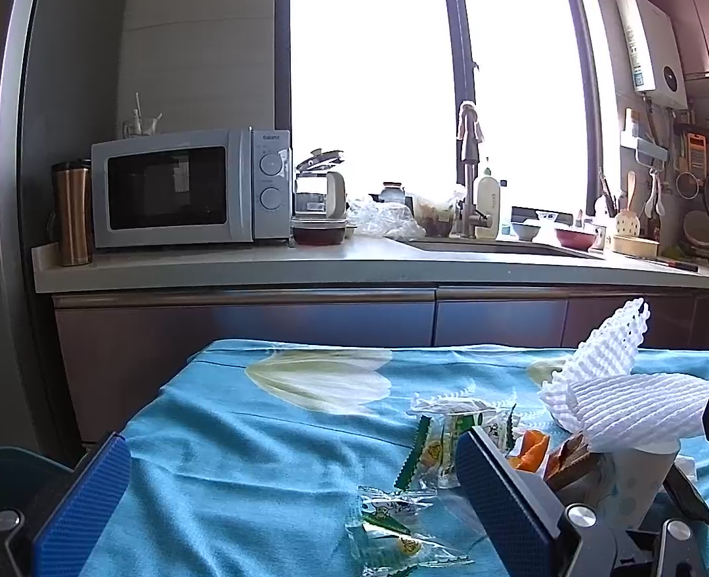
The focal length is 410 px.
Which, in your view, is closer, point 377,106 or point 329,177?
point 329,177

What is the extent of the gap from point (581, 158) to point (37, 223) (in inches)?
76.84

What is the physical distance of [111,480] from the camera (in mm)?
84

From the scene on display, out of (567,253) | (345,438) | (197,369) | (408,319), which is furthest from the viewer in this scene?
(567,253)

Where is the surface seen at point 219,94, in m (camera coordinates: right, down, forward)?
(-0.386, -0.598, 1.083)

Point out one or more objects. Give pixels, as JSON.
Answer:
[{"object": "clear sweet wrappers", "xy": [392, 536]}]

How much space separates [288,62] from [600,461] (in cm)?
138.4

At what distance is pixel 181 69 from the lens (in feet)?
3.388

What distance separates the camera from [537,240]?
1343 millimetres

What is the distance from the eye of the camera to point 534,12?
1363 millimetres

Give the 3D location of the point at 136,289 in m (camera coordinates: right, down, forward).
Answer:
(-0.371, -0.003, 0.622)

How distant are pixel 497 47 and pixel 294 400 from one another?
1624mm

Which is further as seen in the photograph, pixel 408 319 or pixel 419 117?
pixel 419 117

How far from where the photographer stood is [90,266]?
0.617 m

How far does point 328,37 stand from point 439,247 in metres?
0.840

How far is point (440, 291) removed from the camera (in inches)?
29.32

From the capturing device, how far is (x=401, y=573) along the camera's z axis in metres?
0.163

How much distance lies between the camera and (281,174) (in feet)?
2.738
